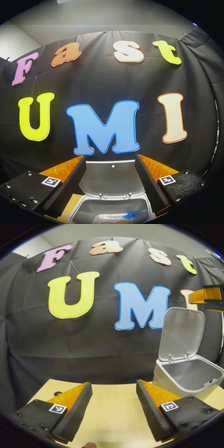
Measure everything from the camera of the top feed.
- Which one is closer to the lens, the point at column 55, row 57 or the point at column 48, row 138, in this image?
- The point at column 48, row 138 is nearer.
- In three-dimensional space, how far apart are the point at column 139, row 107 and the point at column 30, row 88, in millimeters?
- roughly 665 mm
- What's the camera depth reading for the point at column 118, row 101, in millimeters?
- Depth: 468 mm.
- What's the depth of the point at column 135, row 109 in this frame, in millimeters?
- Its depth is about 463 mm.
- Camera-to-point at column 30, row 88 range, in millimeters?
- 461 mm, roughly.
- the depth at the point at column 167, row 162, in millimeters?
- Roughly 422 mm.
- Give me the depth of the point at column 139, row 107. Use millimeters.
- I'd say 466 mm.
